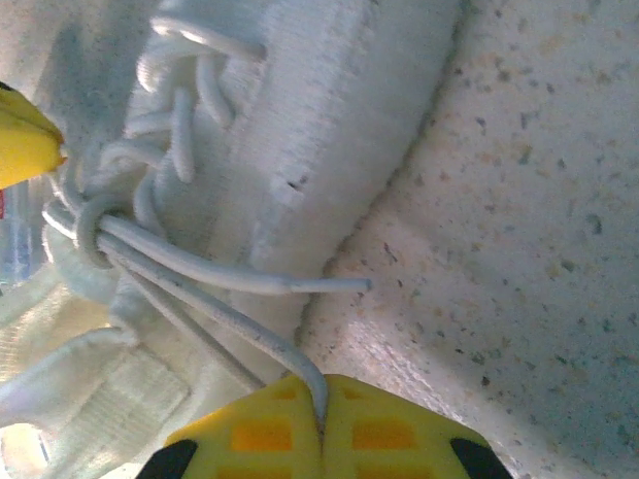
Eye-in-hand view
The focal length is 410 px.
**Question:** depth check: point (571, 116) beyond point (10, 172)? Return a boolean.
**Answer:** false

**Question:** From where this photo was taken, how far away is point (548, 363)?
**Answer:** 0.094 meters

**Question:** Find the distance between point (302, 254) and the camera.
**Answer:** 0.112 meters

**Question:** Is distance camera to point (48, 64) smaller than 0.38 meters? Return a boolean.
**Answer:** true

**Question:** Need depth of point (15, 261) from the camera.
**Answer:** 0.277 meters

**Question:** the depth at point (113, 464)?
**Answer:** 0.113 meters

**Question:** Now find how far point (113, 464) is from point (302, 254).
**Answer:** 0.081 meters

